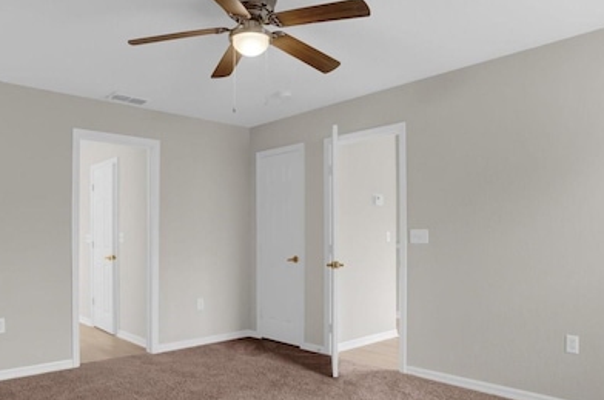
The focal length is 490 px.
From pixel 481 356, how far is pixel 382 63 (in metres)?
2.36

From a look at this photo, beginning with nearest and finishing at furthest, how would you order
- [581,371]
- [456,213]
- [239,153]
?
[581,371], [456,213], [239,153]

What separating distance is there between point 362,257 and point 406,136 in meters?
1.56

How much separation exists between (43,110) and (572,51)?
416 centimetres

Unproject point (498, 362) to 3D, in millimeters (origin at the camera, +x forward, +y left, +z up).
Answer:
(3655, -1456, -1219)

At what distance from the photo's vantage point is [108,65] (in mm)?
3721

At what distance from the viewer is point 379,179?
5614 millimetres

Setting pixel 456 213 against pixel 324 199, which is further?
pixel 324 199

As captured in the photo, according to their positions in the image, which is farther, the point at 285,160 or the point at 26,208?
the point at 285,160

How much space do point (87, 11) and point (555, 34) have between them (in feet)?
9.78

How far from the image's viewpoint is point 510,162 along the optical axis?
3.71 metres

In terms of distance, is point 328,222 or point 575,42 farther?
point 328,222

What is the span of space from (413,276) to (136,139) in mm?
2991

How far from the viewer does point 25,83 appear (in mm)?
4076

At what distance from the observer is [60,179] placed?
4267 mm

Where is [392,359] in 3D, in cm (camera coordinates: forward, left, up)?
(466, -86, -155)

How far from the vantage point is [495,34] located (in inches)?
133

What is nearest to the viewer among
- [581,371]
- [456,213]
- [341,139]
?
[581,371]

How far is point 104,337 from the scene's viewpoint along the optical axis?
5.54 m

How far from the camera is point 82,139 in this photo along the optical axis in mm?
4490

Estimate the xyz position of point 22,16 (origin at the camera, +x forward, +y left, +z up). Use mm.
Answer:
(2873, 1673, 1095)

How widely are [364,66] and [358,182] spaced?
1665 millimetres

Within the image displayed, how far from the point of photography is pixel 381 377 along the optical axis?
402 centimetres
